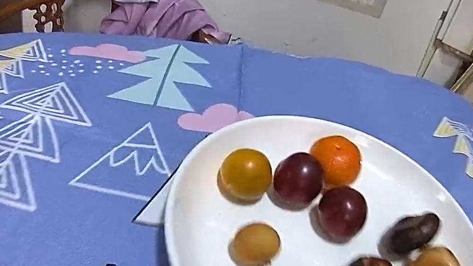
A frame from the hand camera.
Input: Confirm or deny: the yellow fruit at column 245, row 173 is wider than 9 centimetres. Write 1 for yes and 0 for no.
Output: 0
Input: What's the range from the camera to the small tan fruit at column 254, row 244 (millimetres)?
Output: 211
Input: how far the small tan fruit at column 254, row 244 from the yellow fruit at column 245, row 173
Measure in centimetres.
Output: 5.8
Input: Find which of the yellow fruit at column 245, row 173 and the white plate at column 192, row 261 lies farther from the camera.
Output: yellow fruit
